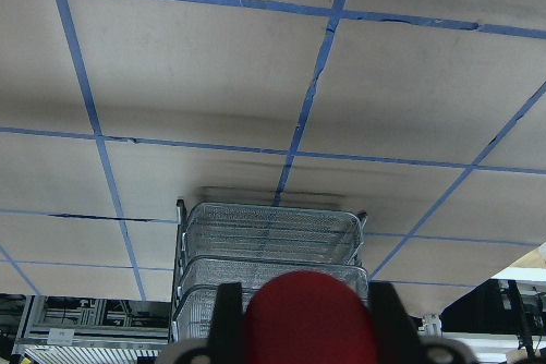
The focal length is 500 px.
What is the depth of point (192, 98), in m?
0.554
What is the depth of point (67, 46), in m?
0.488
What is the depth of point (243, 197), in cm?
74.9
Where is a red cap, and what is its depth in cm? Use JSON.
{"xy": [308, 329], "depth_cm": 13.2}
